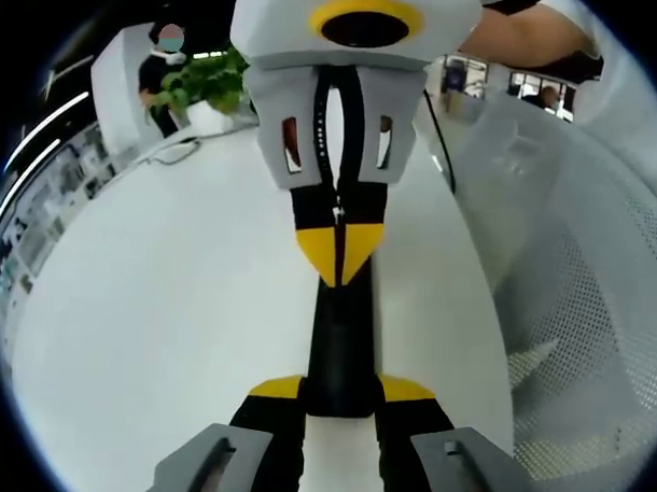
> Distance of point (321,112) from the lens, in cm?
I'd estimate 9.4 cm.
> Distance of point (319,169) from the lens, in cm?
I'd estimate 10.4 cm.
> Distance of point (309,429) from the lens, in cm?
I'd estimate 9.8 cm.
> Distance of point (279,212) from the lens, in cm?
I'd estimate 24.2 cm.
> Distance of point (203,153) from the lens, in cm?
I'd estimate 46.1 cm.
